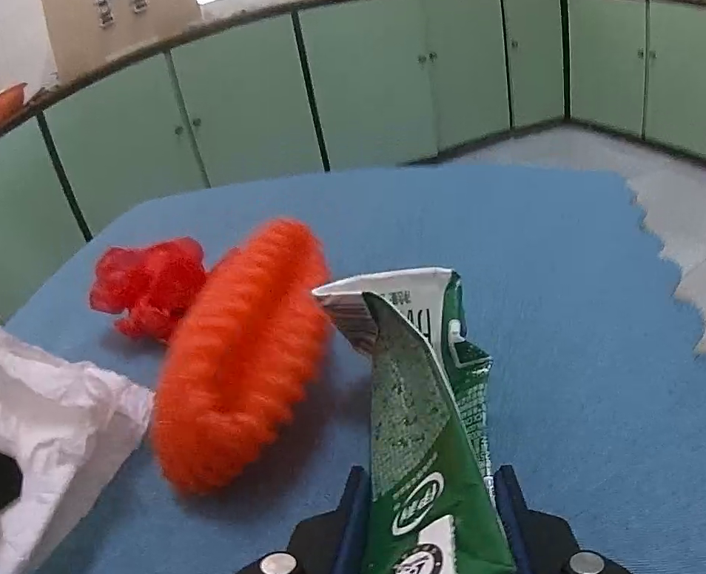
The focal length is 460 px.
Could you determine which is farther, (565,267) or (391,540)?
(565,267)

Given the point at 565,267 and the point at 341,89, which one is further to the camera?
the point at 341,89

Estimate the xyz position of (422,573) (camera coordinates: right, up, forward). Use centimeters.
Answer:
(1.1, -5.1, 6.9)

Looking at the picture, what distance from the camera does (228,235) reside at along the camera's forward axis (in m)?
0.36

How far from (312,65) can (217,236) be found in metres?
1.33

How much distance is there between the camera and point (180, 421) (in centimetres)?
13.2

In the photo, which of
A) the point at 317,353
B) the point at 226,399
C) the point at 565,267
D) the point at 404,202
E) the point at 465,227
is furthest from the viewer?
the point at 404,202

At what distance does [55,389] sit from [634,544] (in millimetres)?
202

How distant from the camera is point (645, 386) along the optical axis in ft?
0.47

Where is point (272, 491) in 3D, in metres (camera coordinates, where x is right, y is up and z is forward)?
(-0.032, -0.073, 0.154)

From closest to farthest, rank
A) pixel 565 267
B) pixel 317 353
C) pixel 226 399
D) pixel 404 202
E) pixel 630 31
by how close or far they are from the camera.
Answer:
1. pixel 226 399
2. pixel 317 353
3. pixel 565 267
4. pixel 404 202
5. pixel 630 31

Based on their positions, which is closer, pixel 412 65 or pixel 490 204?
pixel 490 204

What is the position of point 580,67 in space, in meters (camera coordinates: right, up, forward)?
(1.077, 1.174, 1.914)

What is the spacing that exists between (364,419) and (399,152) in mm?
1729

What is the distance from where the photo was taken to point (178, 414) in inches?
5.21

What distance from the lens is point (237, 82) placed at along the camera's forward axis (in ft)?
4.56

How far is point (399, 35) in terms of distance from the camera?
5.098 ft

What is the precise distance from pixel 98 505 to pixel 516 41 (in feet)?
7.28

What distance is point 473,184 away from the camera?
339mm

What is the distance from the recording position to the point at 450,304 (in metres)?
0.14

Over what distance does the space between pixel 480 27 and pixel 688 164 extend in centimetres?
109.5

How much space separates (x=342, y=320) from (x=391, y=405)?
4.7 centimetres

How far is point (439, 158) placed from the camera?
1903 mm
